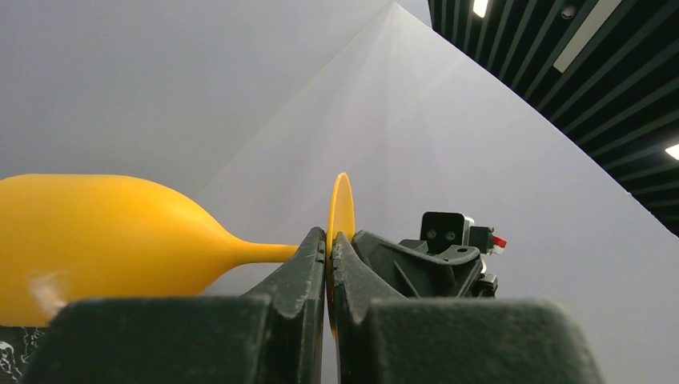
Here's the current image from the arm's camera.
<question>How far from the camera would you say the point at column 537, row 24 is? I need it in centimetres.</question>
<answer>Approximately 227.1 centimetres.</answer>
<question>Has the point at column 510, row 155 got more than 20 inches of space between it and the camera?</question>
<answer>yep</answer>
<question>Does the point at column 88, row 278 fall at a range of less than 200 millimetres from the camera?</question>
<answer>yep</answer>
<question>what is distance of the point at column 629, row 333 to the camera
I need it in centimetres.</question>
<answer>59.6 centimetres, roughly.</answer>
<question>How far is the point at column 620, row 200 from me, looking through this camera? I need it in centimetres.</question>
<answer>About 62.9 centimetres from the camera.</answer>
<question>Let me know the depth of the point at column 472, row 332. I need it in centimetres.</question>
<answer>Estimated at 3.1 centimetres.</answer>
